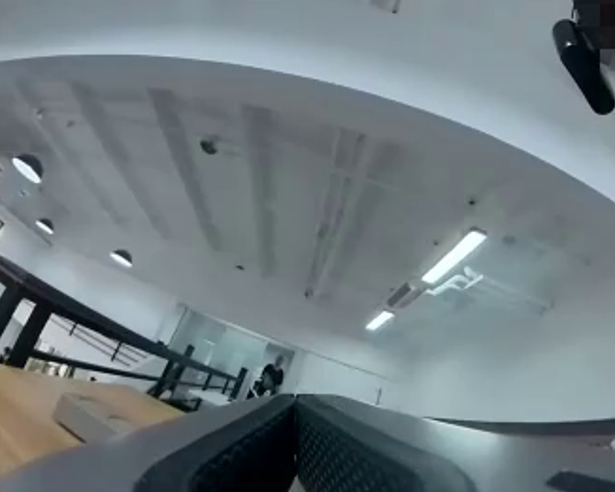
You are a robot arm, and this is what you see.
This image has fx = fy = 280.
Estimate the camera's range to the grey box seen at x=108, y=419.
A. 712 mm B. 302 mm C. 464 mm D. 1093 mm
C. 464 mm

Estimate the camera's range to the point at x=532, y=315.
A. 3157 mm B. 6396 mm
A. 3157 mm

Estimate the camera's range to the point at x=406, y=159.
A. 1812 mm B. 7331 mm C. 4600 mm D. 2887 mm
D. 2887 mm

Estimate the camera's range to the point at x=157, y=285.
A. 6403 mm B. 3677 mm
A. 6403 mm

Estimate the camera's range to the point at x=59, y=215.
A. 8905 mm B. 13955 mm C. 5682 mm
C. 5682 mm

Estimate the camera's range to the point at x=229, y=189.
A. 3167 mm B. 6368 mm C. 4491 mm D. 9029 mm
C. 4491 mm

